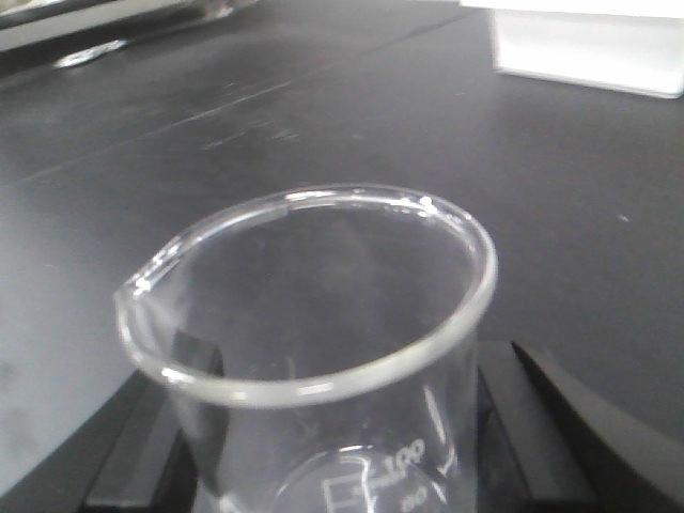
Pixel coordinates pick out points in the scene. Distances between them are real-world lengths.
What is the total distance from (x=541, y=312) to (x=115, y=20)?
0.738m

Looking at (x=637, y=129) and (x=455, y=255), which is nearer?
(x=455, y=255)

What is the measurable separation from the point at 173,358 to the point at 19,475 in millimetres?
133

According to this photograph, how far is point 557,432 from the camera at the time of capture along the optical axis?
8.1cm

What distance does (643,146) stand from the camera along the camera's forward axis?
323mm

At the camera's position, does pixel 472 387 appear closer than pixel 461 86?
Yes

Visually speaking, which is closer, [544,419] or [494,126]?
[544,419]

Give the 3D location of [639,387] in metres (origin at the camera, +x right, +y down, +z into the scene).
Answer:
(0.106, 0.053, 0.189)

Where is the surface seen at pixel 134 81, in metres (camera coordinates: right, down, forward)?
(-0.241, -0.184, 0.622)

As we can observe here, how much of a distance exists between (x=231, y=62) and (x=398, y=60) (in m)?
0.209

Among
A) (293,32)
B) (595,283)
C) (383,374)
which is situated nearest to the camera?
(383,374)

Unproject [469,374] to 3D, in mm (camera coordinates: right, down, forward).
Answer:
(22, 23, 90)

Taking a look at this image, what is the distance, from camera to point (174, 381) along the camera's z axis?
0.262ft

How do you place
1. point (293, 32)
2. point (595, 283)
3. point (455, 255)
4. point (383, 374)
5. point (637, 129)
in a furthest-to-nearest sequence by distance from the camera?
1. point (293, 32)
2. point (637, 129)
3. point (595, 283)
4. point (455, 255)
5. point (383, 374)

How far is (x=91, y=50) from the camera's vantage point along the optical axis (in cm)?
73.1

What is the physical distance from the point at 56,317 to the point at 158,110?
1.010ft

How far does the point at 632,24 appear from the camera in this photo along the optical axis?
32.5cm

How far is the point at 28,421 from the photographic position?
210 mm

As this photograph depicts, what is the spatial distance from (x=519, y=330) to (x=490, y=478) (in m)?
0.138

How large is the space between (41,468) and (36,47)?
0.763 m

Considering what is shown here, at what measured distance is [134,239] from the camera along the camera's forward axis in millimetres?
324

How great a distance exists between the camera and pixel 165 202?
1.184 feet

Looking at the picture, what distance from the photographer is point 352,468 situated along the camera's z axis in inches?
3.32
